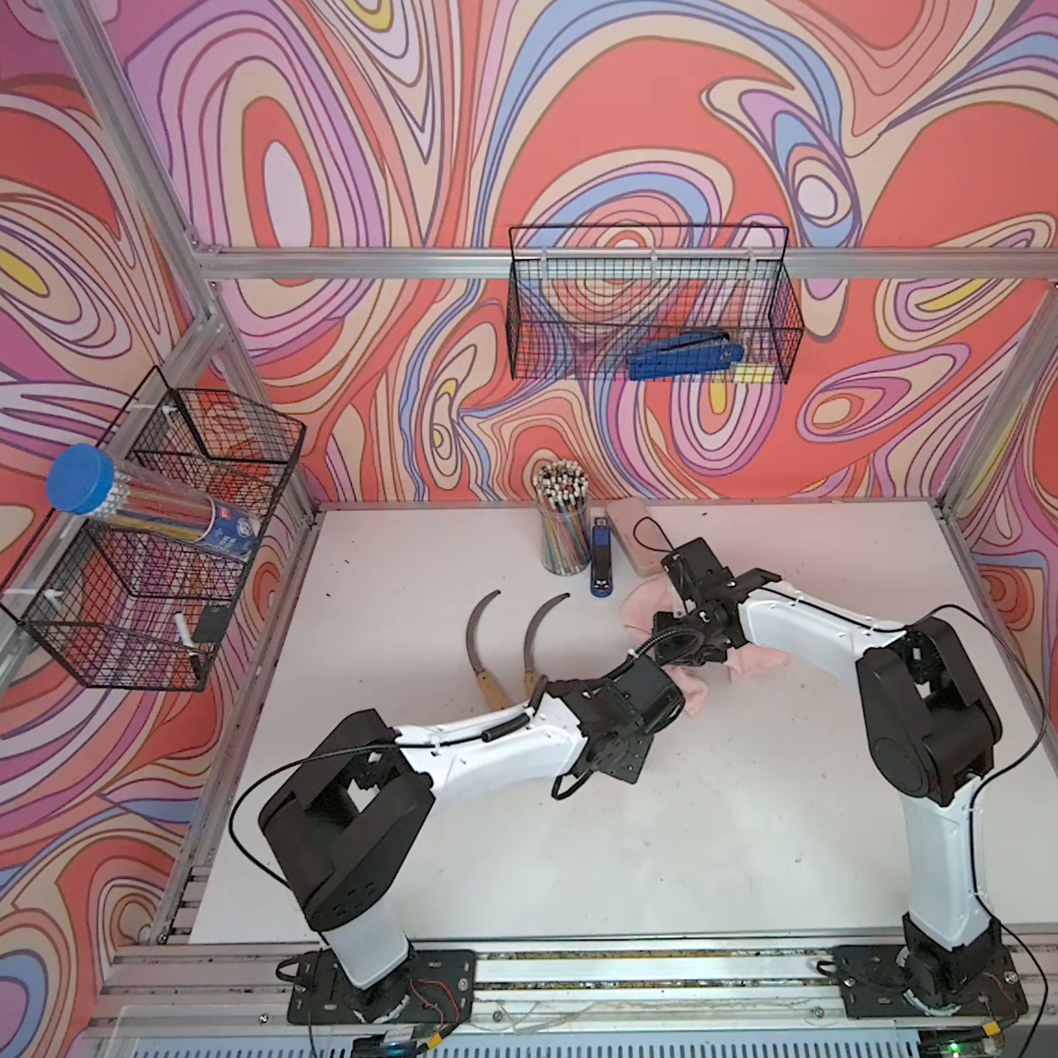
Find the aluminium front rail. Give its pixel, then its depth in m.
(240, 985), 0.760 m
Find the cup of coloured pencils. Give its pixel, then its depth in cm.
(566, 545), 107.6 cm
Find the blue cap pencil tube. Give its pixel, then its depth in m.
(173, 508), 0.706 m
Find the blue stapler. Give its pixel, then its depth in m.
(601, 530), 1.152 m
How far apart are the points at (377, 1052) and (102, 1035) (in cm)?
30.0
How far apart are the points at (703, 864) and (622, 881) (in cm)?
10.5
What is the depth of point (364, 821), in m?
0.449
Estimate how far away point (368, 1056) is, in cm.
72.8
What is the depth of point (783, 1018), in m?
0.736
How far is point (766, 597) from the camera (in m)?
0.696
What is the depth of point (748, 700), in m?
0.981
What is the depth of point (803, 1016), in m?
0.741
